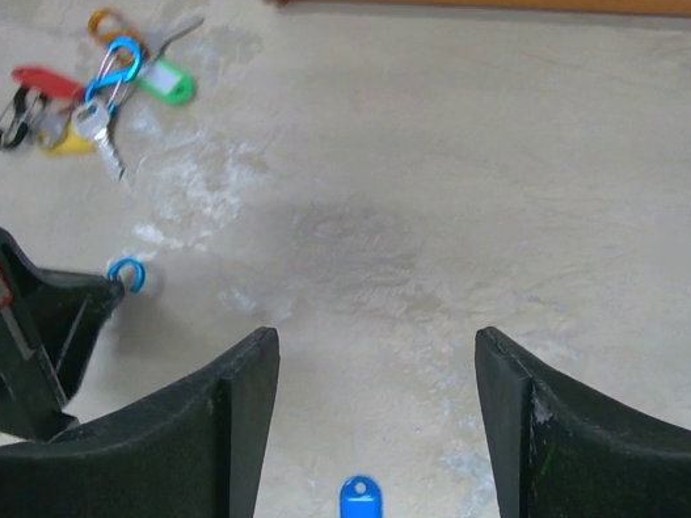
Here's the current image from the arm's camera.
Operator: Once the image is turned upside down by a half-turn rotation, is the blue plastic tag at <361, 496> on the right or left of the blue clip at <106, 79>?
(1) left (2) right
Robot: 1
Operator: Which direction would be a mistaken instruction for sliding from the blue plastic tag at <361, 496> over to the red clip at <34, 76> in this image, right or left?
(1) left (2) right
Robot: 2
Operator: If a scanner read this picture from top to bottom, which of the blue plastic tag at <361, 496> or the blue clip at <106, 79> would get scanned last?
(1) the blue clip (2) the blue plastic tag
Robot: 2
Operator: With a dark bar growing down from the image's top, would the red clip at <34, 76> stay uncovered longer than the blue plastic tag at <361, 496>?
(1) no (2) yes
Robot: 1
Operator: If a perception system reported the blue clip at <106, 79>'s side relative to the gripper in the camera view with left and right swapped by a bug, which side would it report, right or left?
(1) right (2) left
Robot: 1
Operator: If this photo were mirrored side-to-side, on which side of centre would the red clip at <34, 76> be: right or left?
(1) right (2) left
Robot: 1
